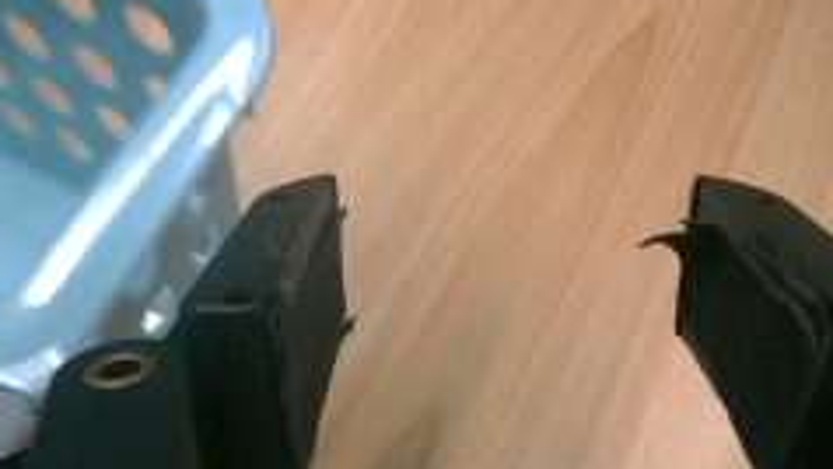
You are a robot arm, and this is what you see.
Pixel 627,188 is zero millimetres above the work surface.
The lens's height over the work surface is one hundred sixty-three millimetres.
